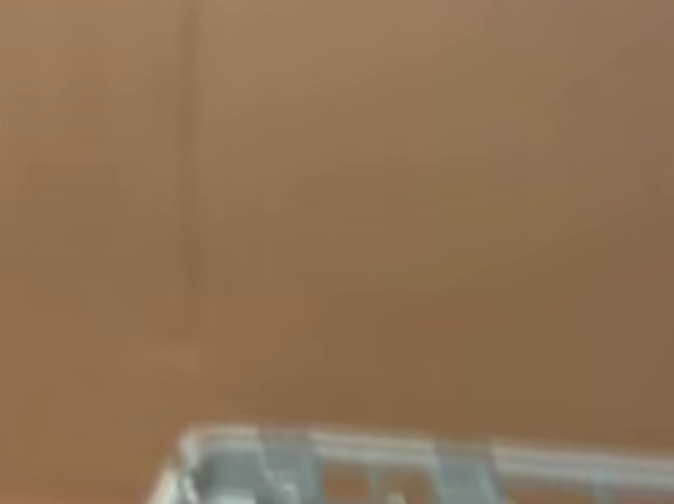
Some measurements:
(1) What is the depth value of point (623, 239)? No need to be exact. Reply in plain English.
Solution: It's 24 inches away.
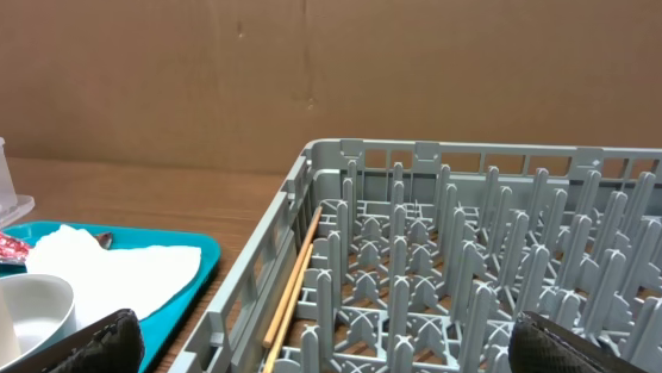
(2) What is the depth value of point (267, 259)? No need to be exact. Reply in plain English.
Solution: It's 13 inches away.
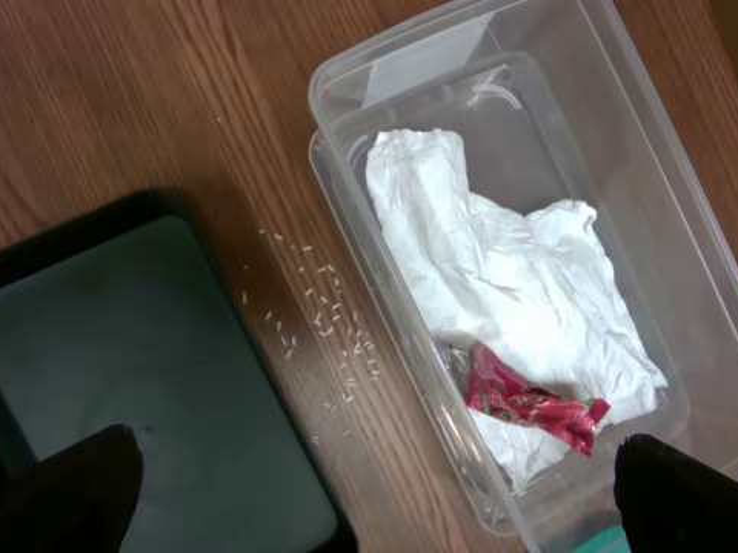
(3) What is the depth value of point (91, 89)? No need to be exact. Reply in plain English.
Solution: It's 13 inches away.
